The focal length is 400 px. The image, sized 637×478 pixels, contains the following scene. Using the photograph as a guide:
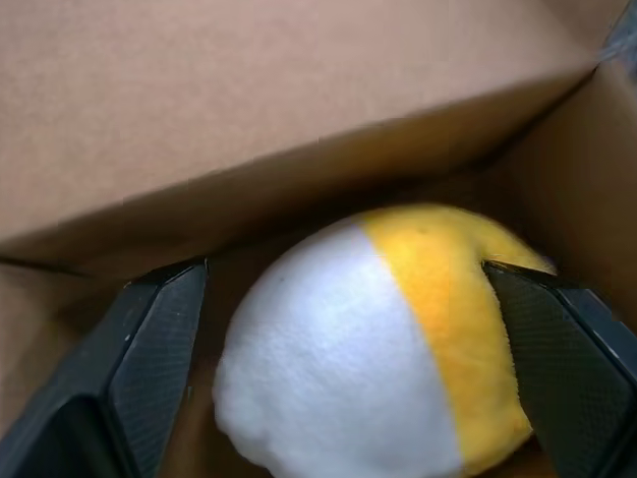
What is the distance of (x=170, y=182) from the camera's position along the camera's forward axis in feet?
0.251

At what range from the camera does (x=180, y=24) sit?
0.087 m

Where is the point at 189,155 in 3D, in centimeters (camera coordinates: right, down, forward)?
(-2.5, -1.6, 7.8)

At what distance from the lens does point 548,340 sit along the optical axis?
0.077 metres

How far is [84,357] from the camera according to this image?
2.36 inches

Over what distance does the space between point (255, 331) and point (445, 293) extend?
1.74 inches

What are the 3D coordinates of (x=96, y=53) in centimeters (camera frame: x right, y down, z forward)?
(-4.7, -4.0, 8.4)

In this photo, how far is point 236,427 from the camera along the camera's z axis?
93 millimetres

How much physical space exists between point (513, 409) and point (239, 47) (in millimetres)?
102

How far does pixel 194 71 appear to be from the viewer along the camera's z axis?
0.084m

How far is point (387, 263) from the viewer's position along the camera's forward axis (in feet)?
0.302

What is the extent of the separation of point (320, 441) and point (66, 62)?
0.097m

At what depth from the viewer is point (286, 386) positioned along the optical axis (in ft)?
0.281

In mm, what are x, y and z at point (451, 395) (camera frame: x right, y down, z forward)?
(29, 34, 87)

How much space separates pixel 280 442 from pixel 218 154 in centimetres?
6.4

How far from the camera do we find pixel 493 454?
8.9cm

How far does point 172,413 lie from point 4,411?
2.9cm

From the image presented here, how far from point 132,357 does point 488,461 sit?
0.262ft
